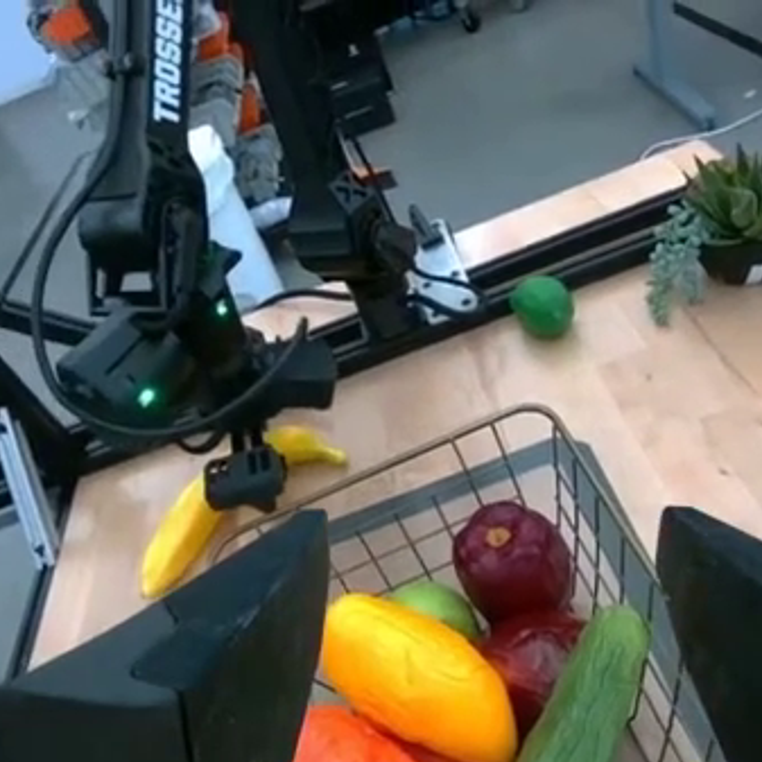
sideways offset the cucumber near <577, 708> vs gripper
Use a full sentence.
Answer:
The lateral move that lines the hand up with the cucumber near <577, 708> is 0.059 metres right.
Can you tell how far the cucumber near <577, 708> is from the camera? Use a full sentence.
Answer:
The estimated depth of the cucumber near <577, 708> from the camera is 0.323 metres.
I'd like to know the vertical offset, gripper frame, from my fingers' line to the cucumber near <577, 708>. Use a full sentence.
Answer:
The end-effector-frame vertical offset from the gripper line to the cucumber near <577, 708> comes out to 0.181 metres down.
